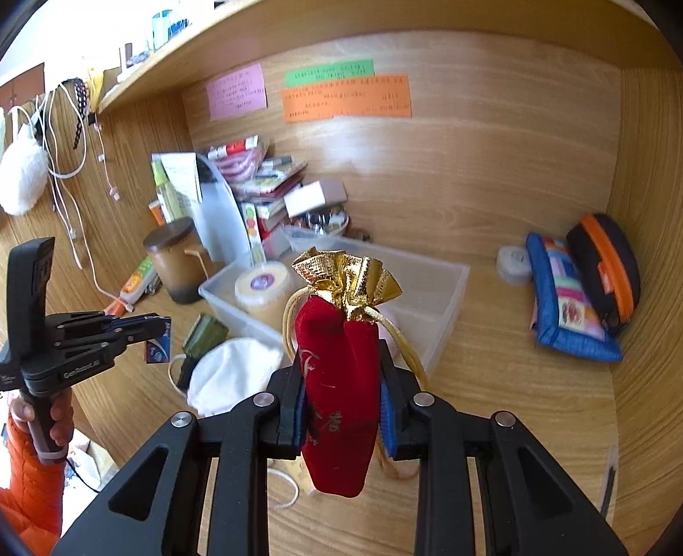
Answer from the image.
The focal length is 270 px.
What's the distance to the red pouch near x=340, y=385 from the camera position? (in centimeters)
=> Its depth is about 9 cm.
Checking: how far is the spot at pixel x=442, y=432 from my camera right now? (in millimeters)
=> The spot at pixel x=442, y=432 sits about 62 mm away.
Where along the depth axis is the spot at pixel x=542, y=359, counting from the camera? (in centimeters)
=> Depth: 24 cm.
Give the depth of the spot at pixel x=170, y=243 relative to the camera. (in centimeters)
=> The depth is 32 cm.
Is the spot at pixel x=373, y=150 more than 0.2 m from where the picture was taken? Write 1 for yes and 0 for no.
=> 1
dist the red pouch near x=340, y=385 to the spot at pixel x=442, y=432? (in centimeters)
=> Close to 4 cm.
